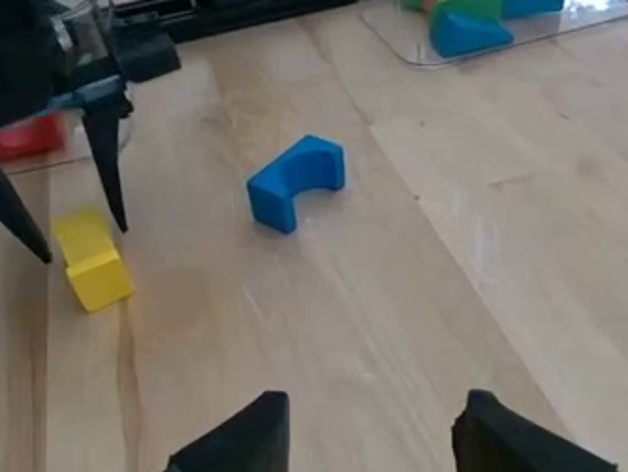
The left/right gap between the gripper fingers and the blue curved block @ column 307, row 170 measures 2 cm left.
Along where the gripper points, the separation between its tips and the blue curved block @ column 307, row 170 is 30 cm.
